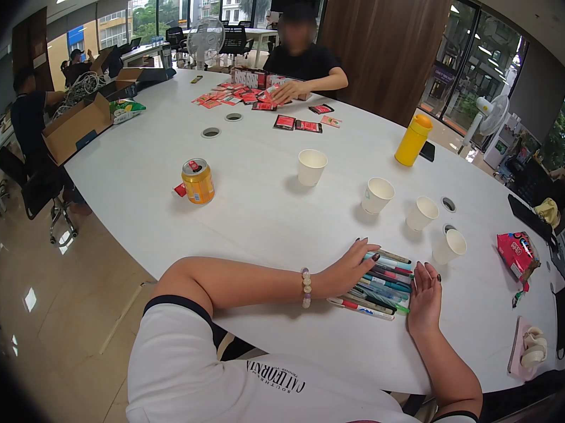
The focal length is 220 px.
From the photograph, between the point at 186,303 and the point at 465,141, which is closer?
the point at 186,303

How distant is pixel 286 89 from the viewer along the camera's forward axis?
0.69m

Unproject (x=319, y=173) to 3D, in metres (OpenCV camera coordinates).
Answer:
(0.088, -0.090, 0.513)

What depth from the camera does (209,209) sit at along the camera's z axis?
18.07 inches

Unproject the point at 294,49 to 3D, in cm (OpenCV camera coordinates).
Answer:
(4.9, -79.4, 85.3)

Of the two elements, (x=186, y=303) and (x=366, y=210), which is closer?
(x=186, y=303)

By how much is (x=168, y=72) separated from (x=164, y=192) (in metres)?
0.92

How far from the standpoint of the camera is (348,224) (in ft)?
1.56

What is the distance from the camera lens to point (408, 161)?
0.62m

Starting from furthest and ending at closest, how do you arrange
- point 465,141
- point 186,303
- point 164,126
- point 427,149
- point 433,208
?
point 465,141, point 427,149, point 164,126, point 433,208, point 186,303

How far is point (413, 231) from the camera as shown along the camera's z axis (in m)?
0.47

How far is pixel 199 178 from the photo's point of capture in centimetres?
41.0

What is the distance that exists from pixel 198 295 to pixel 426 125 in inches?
28.17

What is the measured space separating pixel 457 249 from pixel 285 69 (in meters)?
1.09

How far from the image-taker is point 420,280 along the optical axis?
1.188ft

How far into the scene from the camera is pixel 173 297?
0.760ft

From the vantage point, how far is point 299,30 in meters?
0.75

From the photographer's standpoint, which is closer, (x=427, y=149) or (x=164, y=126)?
(x=164, y=126)

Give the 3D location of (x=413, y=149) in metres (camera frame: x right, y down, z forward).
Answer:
(0.421, -0.193, 0.587)

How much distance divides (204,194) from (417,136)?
626 millimetres

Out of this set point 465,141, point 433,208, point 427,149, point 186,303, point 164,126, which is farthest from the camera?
point 465,141

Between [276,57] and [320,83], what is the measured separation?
1.534 ft

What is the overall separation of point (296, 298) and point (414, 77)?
1576mm
